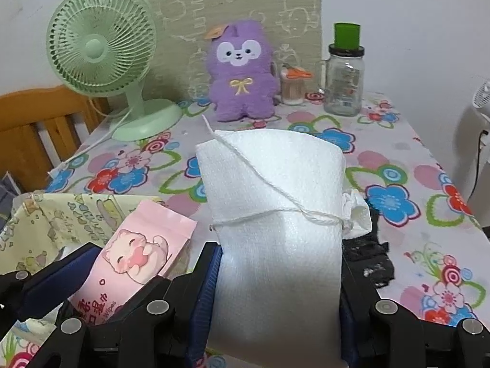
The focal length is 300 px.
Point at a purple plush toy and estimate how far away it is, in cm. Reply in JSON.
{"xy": [242, 70], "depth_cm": 54.9}
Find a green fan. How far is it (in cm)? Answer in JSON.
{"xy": [100, 50], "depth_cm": 39.6}
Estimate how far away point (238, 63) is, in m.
0.55
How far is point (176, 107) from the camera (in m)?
0.63
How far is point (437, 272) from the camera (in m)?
0.28
